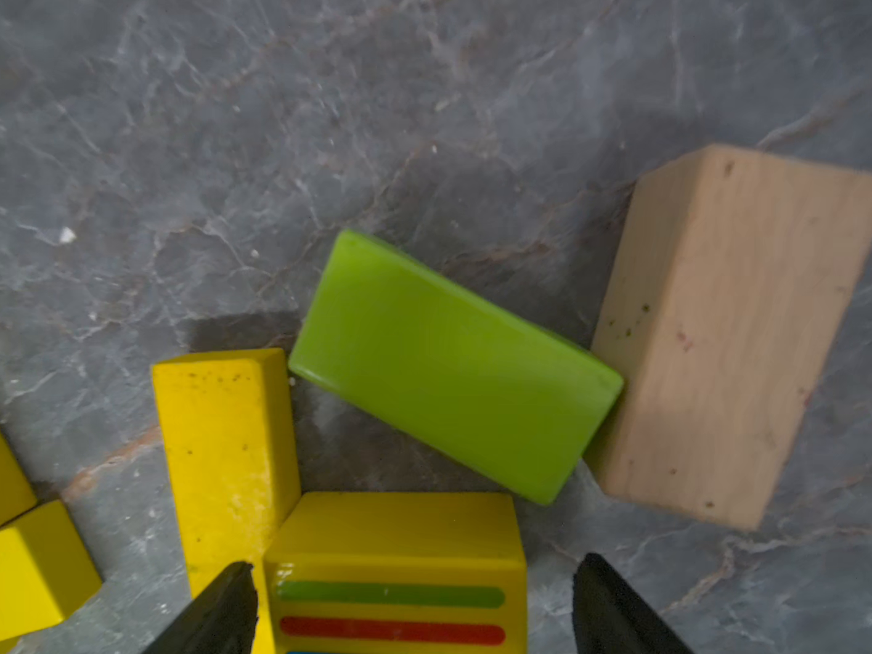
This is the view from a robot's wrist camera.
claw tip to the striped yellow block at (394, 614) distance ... 1.0 cm
